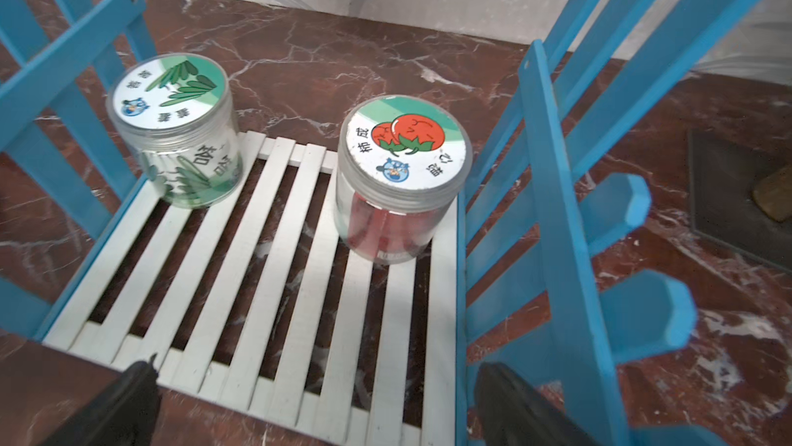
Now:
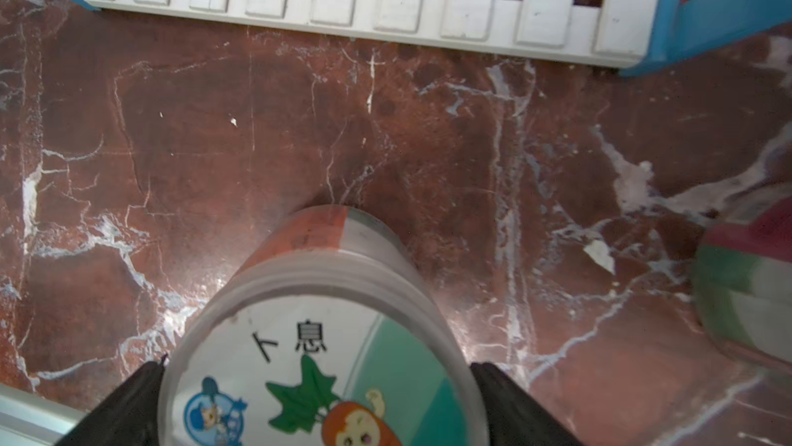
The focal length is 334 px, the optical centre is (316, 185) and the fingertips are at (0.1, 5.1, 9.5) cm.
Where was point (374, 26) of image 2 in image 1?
[266, 415]
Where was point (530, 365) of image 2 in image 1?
out of view
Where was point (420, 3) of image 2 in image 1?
[300, 403]
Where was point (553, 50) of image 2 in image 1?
out of view
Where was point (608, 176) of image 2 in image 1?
out of view
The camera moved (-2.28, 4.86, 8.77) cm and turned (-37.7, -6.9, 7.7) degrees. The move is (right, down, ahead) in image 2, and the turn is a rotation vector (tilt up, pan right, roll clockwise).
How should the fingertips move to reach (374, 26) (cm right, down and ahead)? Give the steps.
Match in image 1: (266, 415)
Lens distortion: small, but non-square pixels can throw off triangulation
Depth by eye ≈ 15.5 cm
Right of the camera ≈ 2.7 cm
Down from the camera ≈ -6.9 cm
Offset = (right, down, depth) - fingertips = (2.7, -6.9, 15.5) - (0.1, 5.1, 9.5) = (2.6, -12.0, 6.0) cm
Between the fingers? no
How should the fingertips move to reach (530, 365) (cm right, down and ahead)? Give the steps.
Match in image 1: out of view, so can't triangulate
Depth by eye ≈ 16.4 cm
Right of the camera ≈ 10.6 cm
Down from the camera ≈ 8.2 cm
Offset = (right, down, depth) - fingertips = (10.6, 8.2, 16.4) - (0.1, 5.1, 9.5) = (10.5, 3.1, 6.9) cm
Between the fingers? no
